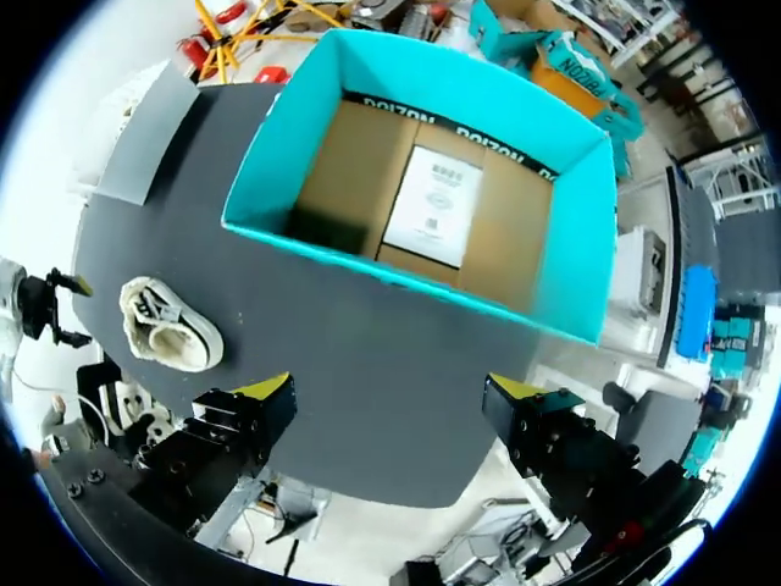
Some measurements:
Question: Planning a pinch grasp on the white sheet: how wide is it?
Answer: 11 centimetres

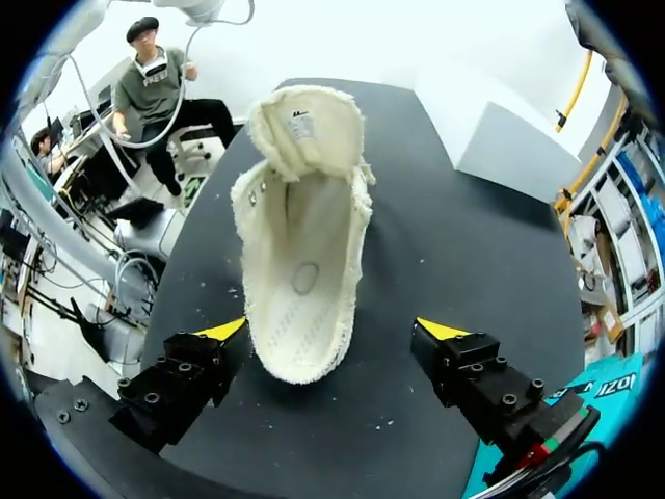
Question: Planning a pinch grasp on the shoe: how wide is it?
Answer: 8 centimetres

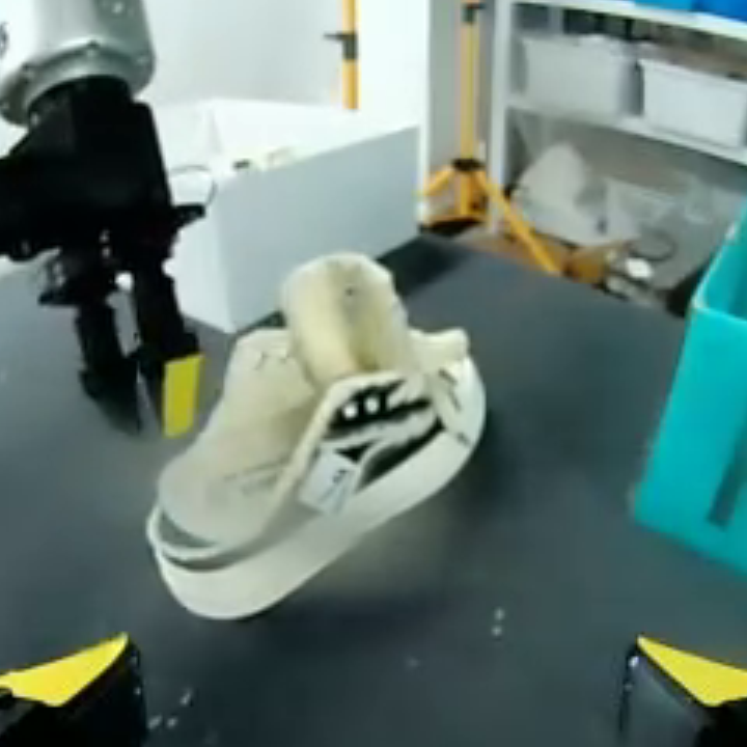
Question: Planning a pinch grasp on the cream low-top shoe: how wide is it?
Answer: 13 centimetres

